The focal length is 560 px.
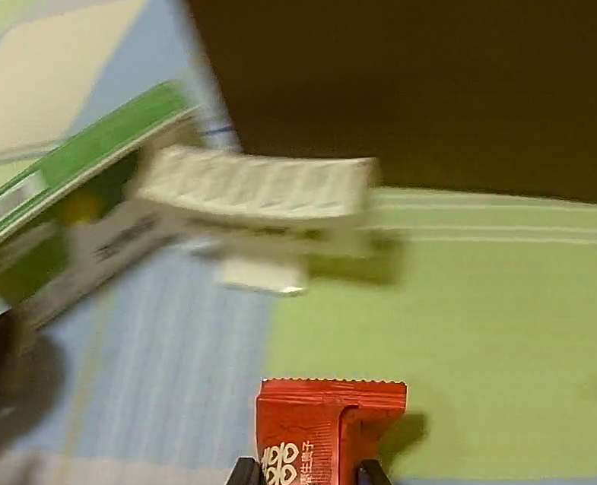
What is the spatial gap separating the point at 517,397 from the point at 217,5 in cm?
17.5

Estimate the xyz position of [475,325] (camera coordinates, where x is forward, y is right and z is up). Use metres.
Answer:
(0.205, 0.067, -0.030)

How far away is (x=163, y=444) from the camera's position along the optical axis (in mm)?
199

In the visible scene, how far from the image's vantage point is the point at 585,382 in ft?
0.602

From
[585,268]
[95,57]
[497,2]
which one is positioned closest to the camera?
[497,2]

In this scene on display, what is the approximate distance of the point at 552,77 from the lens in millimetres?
183

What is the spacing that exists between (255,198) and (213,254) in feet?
0.170

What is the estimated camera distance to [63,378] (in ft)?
0.733

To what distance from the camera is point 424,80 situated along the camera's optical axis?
20.0 centimetres

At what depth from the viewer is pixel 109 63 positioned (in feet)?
1.181

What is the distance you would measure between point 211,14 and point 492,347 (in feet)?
0.524

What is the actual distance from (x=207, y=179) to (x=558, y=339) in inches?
5.77

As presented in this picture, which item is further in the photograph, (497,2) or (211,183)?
(211,183)

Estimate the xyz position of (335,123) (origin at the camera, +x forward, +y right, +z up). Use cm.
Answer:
(22.9, 1.5, 4.9)

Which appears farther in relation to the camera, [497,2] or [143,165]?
[143,165]

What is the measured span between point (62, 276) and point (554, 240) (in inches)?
8.31

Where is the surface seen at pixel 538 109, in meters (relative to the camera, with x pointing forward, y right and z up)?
(0.196, 0.089, 0.053)

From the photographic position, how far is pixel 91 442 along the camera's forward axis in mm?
204

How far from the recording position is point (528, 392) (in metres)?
0.186

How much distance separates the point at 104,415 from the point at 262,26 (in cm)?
16.1

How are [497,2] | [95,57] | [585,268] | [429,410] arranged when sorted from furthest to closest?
[95,57]
[585,268]
[429,410]
[497,2]

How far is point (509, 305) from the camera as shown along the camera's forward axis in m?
0.208

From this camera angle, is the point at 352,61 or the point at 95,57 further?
the point at 95,57
